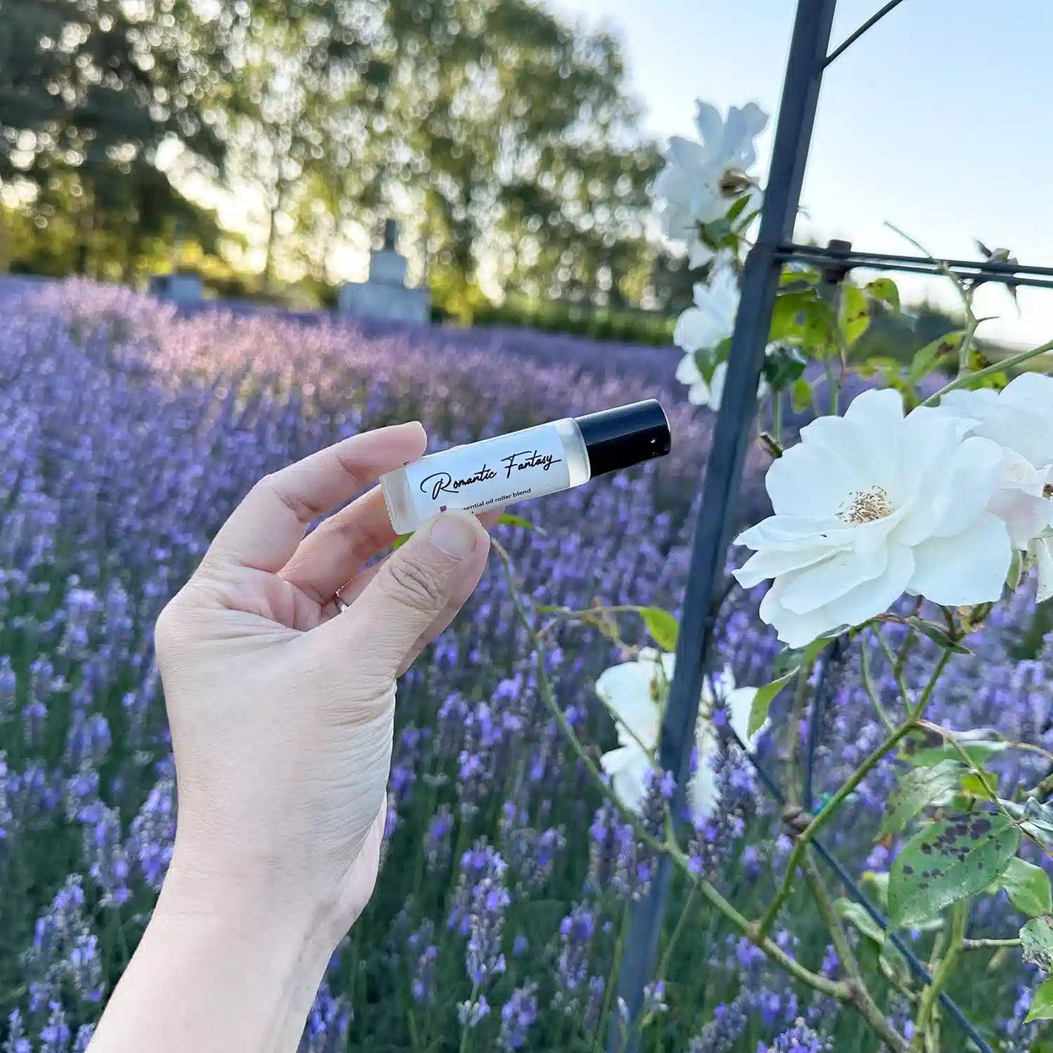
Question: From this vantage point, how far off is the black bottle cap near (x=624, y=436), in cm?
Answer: Depth: 44.5 centimetres.

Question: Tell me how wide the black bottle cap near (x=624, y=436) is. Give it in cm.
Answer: Somewhere near 1.7 centimetres.

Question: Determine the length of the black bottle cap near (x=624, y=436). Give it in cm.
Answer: Around 2.4 centimetres, longest side.

